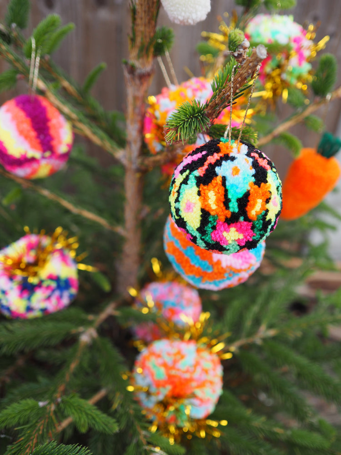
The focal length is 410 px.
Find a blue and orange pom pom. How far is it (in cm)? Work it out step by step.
Position in the image: (208, 261)
Opposite edges: (164, 248), (253, 272)
Size in the image = √((253 − 164)² + (272 − 248)²) = 92 px
Actual size ≈ 6.7 cm
Distance = focal length × actual size / size in the image = 410 × 6.7 / 92 = 29.9 cm
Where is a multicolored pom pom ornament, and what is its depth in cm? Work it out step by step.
Position in the image: (225, 196)
Opposite edges: (202, 146), (251, 249)
Size in the image = √((251 − 202)² + (249 − 146)²) = 114 px
Actual size ≈ 6.7 cm
Distance = focal length × actual size / size in the image = 410 × 6.7 / 114 = 24.1 cm
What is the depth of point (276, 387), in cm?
40.2
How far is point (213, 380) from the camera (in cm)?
35.9
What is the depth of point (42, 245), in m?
0.402
